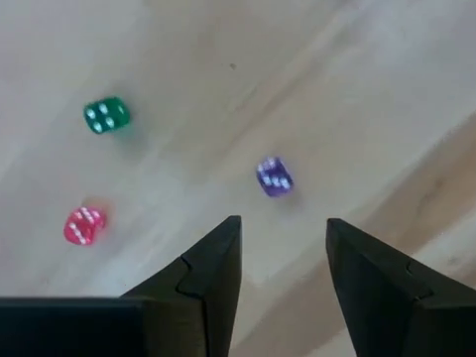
If the photo is revealed on screen with a downward wipe, which of the red die near [86, 221] or the green die near [106, 113] shows up first?
=> The green die.
Suppose the picture is rotated 270 degrees counterclockwise. Is the green die near [106, 113] then in the bottom or top half?
=> Top.
If the camera pans steadily, which direction, left or right, makes the green die near [106, 113] drop out of view soonest?
=> Right.
